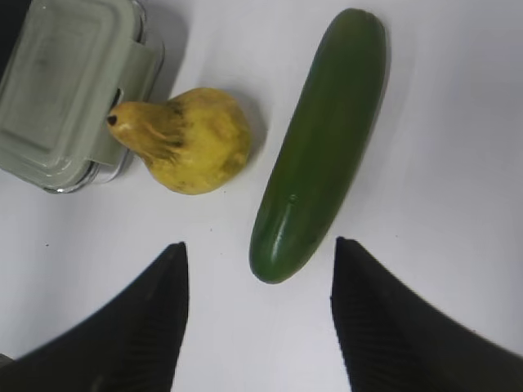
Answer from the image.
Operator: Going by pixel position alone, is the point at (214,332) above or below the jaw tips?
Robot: below
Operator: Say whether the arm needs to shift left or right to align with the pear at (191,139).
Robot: left
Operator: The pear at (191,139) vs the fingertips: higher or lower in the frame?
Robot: higher
